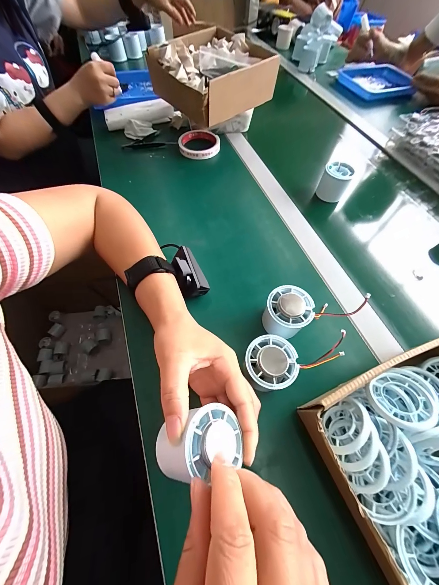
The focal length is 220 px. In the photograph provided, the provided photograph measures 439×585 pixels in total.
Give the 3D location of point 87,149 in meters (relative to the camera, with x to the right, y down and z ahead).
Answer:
(-0.345, -0.372, 0.584)

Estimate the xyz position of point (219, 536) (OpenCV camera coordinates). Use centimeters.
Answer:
(0.0, 11.4, 10.5)

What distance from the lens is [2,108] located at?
475mm

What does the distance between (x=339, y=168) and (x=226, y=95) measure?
0.791 feet

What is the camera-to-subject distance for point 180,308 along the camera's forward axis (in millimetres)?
243

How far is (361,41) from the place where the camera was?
0.69 m

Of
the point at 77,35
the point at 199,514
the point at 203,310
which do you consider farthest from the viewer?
the point at 77,35

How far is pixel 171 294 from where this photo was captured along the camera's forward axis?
25.5 centimetres

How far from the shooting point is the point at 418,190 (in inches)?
20.10

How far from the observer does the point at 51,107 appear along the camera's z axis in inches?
20.45

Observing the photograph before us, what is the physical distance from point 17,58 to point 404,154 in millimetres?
885

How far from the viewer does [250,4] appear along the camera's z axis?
848mm

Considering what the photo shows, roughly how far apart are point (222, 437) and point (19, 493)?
14.2cm

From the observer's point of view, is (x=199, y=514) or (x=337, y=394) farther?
(x=337, y=394)

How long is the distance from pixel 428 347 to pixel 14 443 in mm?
371

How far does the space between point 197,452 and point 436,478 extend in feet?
0.77

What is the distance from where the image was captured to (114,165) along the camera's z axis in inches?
19.78

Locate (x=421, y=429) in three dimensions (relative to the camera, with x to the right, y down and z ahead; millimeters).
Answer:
(180, 122, 199)

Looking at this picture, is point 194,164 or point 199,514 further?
point 194,164

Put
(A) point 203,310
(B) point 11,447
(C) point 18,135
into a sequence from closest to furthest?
(B) point 11,447
(A) point 203,310
(C) point 18,135

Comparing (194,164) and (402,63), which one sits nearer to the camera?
(194,164)

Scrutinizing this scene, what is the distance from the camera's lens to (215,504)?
11.7cm

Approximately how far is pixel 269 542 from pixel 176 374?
0.355ft
